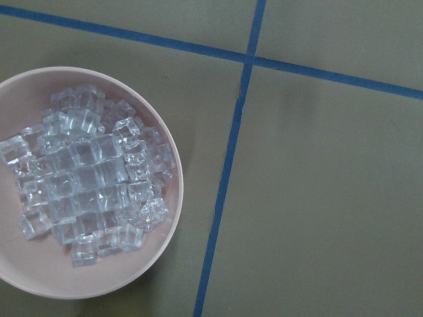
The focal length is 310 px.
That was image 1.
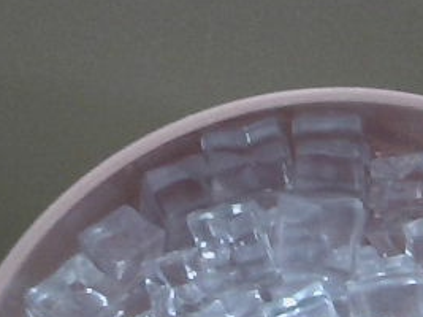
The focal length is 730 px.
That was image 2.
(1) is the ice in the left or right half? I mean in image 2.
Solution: Left
